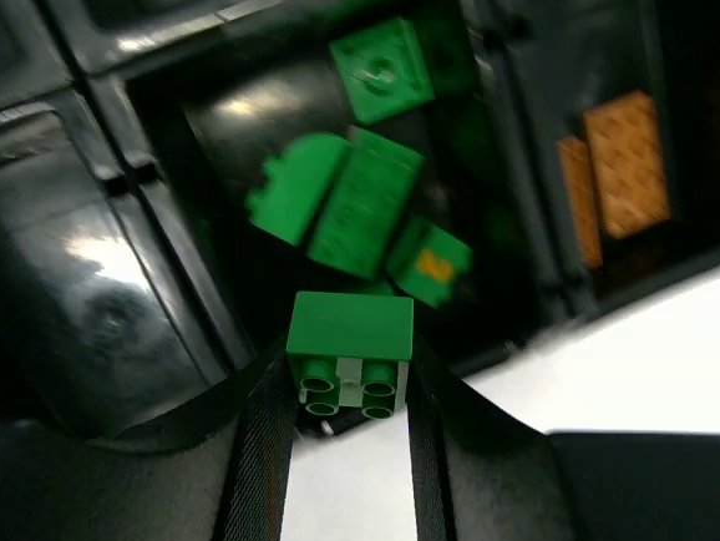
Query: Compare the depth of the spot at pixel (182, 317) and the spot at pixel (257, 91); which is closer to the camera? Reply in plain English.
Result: It looks like the spot at pixel (182, 317) is nearer.
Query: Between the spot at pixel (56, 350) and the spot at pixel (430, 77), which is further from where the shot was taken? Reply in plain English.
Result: Farther: the spot at pixel (56, 350)
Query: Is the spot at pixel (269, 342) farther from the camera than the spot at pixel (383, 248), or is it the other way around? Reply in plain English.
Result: That would be the spot at pixel (383, 248).
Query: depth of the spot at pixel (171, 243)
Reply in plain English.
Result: Its depth is about 15.3 centimetres.
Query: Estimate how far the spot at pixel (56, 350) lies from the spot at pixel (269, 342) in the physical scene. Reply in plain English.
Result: ~11.5 centimetres
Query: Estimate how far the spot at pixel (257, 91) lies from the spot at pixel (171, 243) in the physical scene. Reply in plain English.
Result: Estimated: 9.5 centimetres.
